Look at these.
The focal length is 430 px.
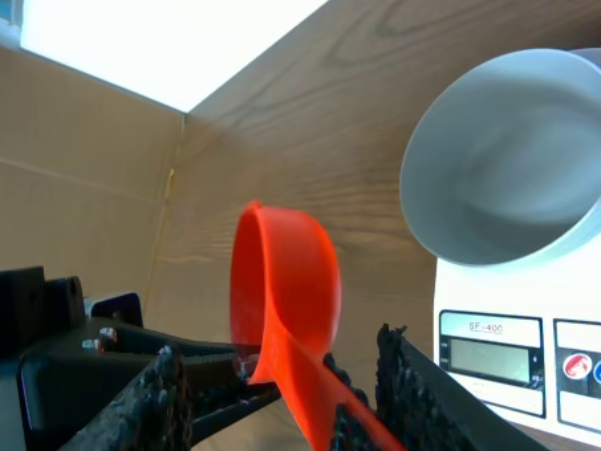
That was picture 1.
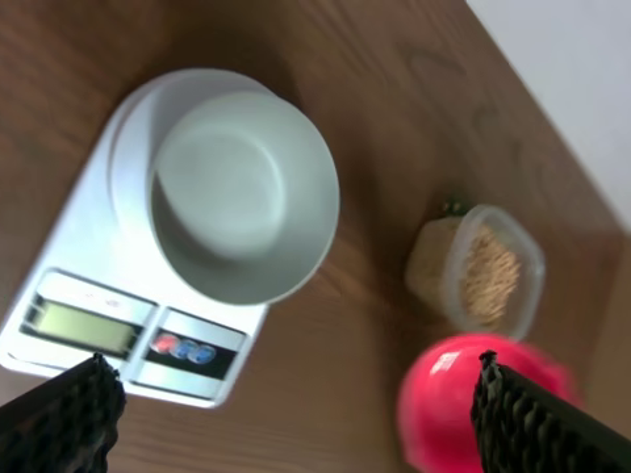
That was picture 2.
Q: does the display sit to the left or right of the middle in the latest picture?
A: Left
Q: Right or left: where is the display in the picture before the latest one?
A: Right
